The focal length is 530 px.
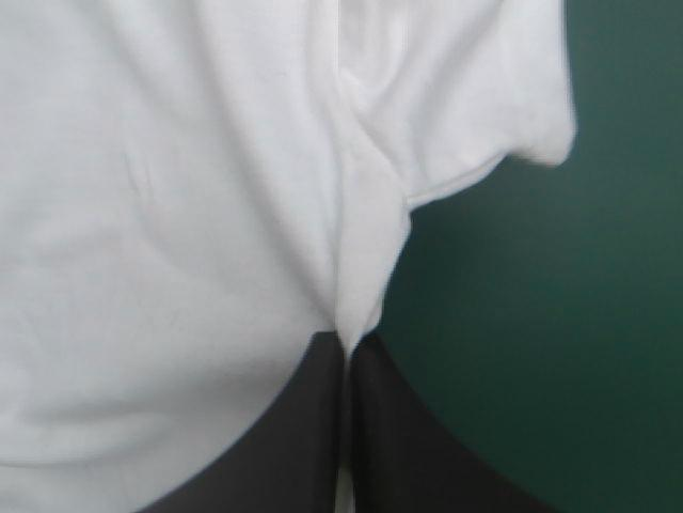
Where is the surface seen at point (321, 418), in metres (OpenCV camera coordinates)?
(-0.003, 0.029, 0.083)

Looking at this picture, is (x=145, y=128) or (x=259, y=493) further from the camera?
(x=145, y=128)

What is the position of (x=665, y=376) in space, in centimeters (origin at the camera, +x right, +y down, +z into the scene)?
(12.2, 5.4, 20.0)

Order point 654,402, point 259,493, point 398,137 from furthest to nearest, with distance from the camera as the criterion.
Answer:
point 654,402 > point 398,137 > point 259,493

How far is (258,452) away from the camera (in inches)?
2.86

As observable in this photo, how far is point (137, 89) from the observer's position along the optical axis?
0.571ft

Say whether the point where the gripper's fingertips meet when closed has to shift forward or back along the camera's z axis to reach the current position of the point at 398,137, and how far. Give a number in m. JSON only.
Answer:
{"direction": "forward", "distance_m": 0.032}

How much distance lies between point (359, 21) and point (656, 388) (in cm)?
17.2

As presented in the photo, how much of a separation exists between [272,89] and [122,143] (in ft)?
0.188

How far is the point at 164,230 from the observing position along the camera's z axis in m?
0.176

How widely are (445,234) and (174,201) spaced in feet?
0.317

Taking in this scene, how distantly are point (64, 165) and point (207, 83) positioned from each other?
2.30 inches

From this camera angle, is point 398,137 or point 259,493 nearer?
point 259,493

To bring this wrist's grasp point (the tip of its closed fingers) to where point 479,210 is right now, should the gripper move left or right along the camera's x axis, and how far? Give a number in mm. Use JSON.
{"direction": "right", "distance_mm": 49}

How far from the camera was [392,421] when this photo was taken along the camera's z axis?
3.21 inches

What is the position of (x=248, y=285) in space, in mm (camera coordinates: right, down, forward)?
(-30, 17, 170)

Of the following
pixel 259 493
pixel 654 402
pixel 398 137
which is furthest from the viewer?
pixel 654 402

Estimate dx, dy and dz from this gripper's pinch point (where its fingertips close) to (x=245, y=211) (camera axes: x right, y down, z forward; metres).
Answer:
(-0.031, -0.039, 0.043)

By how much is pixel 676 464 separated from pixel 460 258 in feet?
0.389

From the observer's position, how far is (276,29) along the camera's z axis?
15.9 centimetres

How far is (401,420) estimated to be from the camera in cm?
8.2

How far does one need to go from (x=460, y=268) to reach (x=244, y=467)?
14.2cm

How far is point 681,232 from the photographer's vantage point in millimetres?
188

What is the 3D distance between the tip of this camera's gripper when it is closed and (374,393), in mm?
32

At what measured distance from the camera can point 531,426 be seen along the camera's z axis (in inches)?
8.22

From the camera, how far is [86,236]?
0.179 metres
